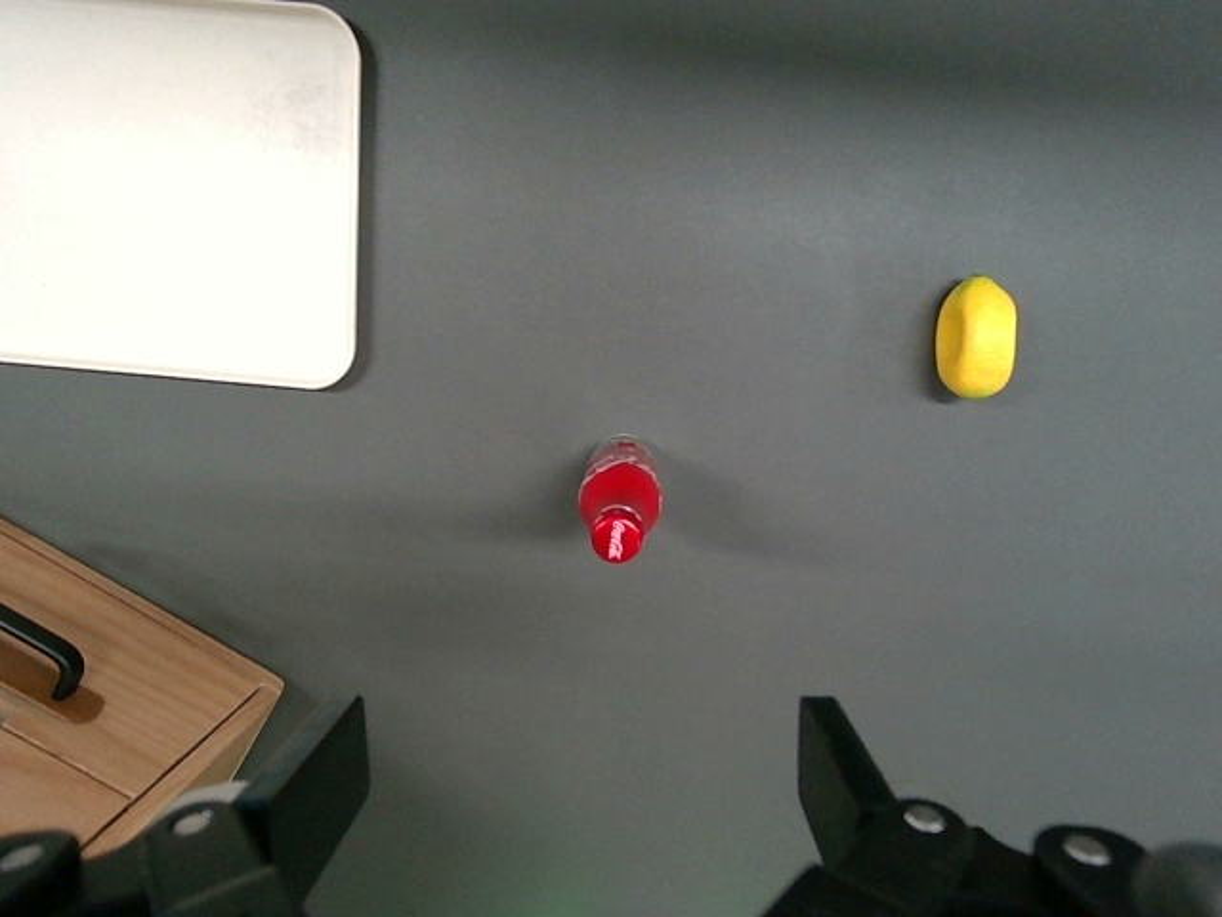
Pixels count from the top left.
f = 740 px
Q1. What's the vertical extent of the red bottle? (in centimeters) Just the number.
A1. 19.0

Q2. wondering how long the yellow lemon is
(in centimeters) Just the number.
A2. 8.6

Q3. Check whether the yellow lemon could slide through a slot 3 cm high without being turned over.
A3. no

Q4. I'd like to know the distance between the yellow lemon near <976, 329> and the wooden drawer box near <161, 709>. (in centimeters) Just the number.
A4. 62.8

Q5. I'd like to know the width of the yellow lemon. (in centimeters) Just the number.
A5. 5.3

